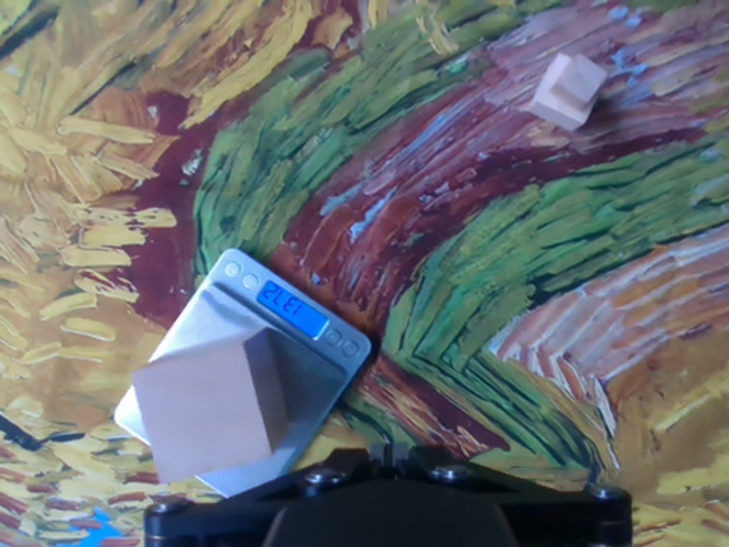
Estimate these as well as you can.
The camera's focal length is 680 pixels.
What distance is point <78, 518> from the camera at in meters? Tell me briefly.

Seen from the camera, point <78, 518> lies at a depth of 0.433 m.

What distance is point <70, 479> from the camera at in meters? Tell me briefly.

Seen from the camera, point <70, 479> lies at a depth of 0.432 m.

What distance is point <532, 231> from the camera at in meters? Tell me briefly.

Seen from the camera, point <532, 231> lies at a depth of 0.409 m.

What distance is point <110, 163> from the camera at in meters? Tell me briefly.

Seen from the camera, point <110, 163> lies at a depth of 0.423 m.

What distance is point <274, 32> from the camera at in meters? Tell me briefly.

Seen from the camera, point <274, 32> lies at a depth of 0.414 m.

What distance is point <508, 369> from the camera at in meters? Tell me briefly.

Seen from the camera, point <508, 369> lies at a depth of 0.414 m.

